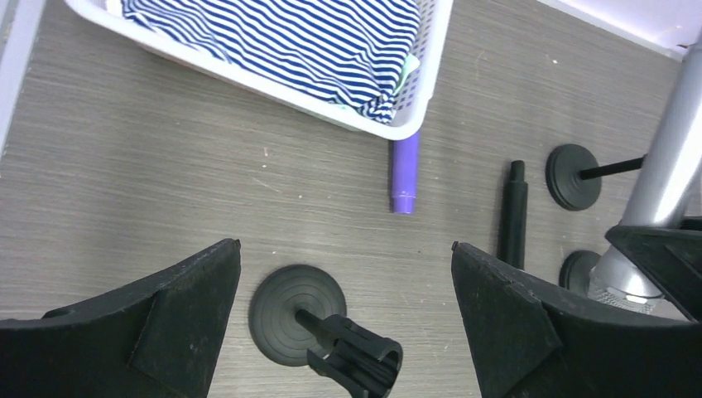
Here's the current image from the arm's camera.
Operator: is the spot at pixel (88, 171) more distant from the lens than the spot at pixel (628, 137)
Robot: No
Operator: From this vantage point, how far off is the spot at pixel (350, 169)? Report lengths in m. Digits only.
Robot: 0.461
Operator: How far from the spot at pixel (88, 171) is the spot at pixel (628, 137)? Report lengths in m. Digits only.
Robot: 0.848
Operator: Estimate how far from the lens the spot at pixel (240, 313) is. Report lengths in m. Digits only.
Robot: 0.395
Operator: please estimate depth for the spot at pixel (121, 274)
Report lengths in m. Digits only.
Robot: 0.362
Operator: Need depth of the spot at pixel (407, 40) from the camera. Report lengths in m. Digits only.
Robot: 0.409
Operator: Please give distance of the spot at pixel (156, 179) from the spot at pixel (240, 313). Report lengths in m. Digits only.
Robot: 0.172
